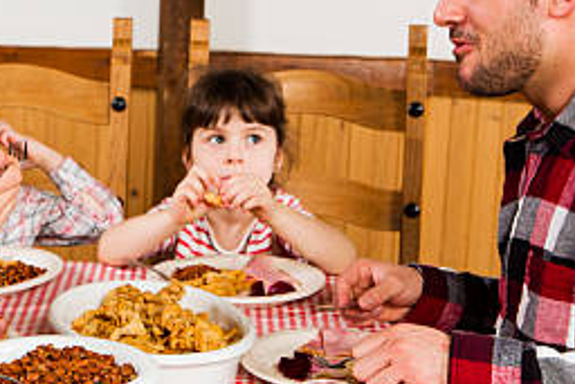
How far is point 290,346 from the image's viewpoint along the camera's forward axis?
1727 mm

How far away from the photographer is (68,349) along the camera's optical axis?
1374mm

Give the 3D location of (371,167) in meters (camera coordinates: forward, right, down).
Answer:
(4.01, 0.27, -0.08)

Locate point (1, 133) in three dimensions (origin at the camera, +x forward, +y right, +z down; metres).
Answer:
(2.71, -0.64, -0.13)

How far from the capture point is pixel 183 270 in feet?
7.11

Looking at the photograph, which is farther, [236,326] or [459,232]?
[459,232]

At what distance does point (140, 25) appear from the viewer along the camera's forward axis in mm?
3927

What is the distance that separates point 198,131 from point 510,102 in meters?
1.56

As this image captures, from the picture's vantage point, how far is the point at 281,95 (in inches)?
107

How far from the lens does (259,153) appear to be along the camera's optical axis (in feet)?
8.79

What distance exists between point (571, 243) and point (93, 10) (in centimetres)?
266

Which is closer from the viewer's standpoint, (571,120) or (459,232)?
(571,120)

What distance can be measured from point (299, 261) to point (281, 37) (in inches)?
69.5

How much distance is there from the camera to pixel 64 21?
3.92 metres

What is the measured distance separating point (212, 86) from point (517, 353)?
4.79ft

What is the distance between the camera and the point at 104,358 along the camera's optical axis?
1359mm

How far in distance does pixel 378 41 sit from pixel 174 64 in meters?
0.66

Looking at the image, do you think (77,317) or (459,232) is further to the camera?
(459,232)

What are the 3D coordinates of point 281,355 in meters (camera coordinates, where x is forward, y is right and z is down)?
(1.69, -0.01, 0.23)

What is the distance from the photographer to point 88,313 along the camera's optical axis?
168 centimetres

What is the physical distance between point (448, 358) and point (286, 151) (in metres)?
1.59
